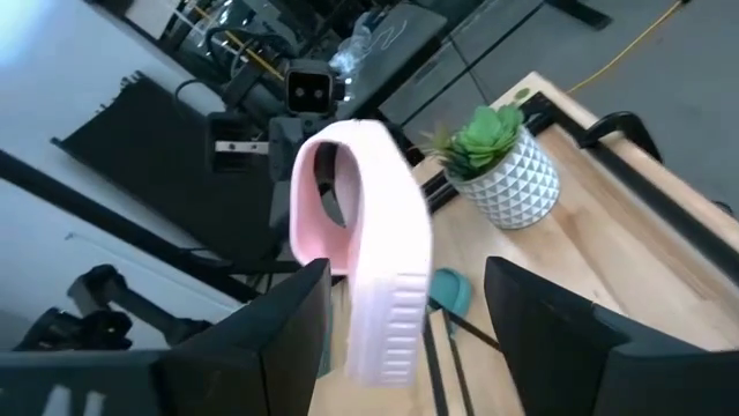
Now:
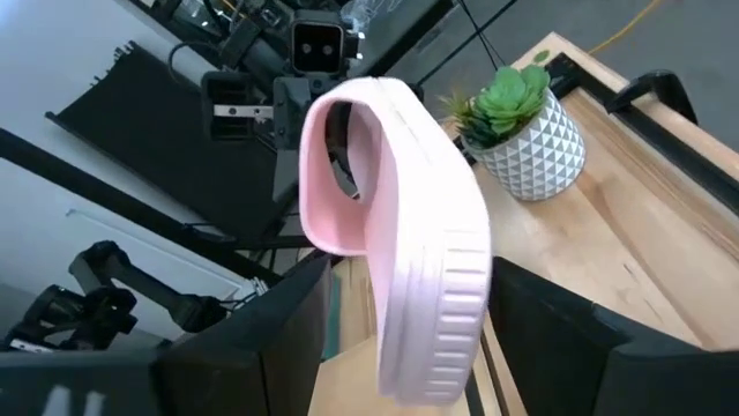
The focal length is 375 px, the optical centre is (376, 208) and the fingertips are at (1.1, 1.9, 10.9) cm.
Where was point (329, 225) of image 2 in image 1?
[317, 248]
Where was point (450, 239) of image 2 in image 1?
[404, 262]
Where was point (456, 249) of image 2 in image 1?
[405, 273]
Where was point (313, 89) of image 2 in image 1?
[304, 128]
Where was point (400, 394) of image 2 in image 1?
[363, 380]
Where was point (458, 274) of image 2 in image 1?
[406, 292]
